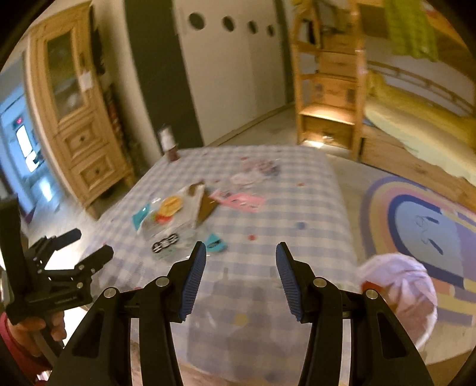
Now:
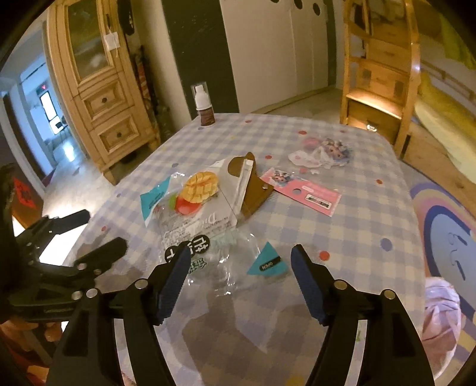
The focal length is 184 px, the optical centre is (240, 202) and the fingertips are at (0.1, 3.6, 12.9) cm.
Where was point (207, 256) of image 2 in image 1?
[177, 245]
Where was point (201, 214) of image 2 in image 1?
[172, 222]
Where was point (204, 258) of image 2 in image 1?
[176, 246]
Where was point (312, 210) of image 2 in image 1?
[244, 211]
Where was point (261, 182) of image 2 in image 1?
[209, 199]
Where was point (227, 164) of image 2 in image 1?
[187, 189]
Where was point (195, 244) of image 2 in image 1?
[170, 239]
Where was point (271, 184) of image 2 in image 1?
[216, 200]
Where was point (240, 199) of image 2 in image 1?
[196, 211]
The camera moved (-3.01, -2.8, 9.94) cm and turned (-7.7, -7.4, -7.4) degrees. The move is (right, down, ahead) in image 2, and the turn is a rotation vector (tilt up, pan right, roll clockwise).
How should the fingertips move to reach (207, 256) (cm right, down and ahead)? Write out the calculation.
In image 1: (177, 245)
Lens distortion: small
With the camera's turn undone = (177, 245) rotated by (7.7, 7.4, 7.4) degrees = (200, 212)
Parallax in y = 212 - 256 = -44 px
Pixels from centre = 212 - 202 = 10 px
Depth = (focal length · move down - pixels from centre · move ahead) / parallax = (184 · (-2.8) - 10 · 9.94) / (-44) = (-515.2 - 99.4) / (-44) = -614.6 / (-44) = 14.0 cm
Right of the camera ≈ -2.6 cm
Down from the camera ≈ 4.3 cm
From the fingertips = (right, down, depth) - fingertips = (-2.6, 4.3, 14.0) - (0.1, 3.6, 12.9) = (-2.7, 0.7, 1.1) cm
Between the fingers? maybe
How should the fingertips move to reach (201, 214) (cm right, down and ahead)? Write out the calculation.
In image 1: (172, 222)
Lens distortion: small
With the camera's turn undone = (172, 222) rotated by (7.7, 7.4, 7.4) degrees = (198, 190)
Parallax in y = 190 - 214 = -24 px
Pixels from centre = 190 - 202 = -12 px
Depth = (focal length · move down - pixels from centre · move ahead) / parallax = (184 · (-2.8) - (-12) · 9.94) / (-24) = (-515.2 - (-119.28)) / (-24) = -395.92 / (-24) = 16.5 cm
Right of the camera = (x - centre x) · depth / focal length = (201 - 240) · 16.5 / 184 = -3.5 cm
Down from the camera = (y - centre y) · depth / focal length = (214 - 202) · 16.5 / 184 = 1.1 cm
From the fingertips = (right, down, depth) - fingertips = (-3.5, 1.1, 16.5) - (0.1, 3.6, 12.9) = (-3.6, -2.5, 3.6) cm
Between the fingers? no
